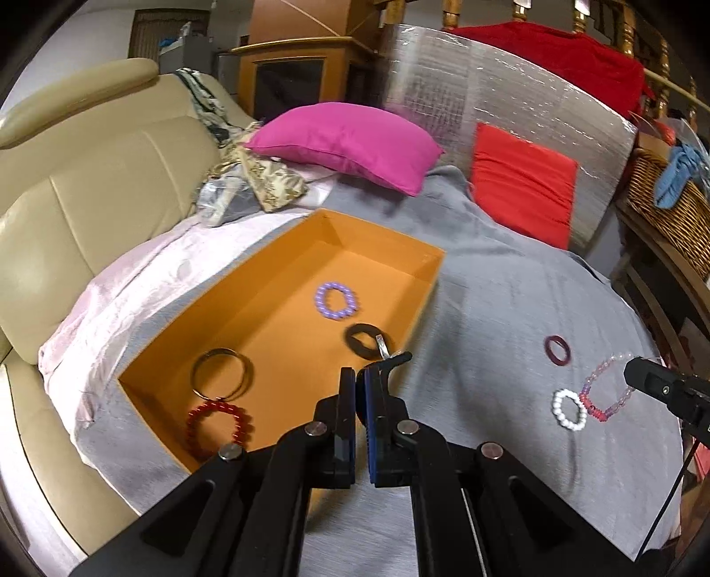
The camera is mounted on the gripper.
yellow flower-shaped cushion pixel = Not in the image.
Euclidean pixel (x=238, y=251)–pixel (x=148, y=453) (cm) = 33
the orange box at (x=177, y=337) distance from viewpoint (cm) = 23
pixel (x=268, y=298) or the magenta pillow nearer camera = pixel (x=268, y=298)
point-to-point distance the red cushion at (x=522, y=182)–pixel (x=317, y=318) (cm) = 80
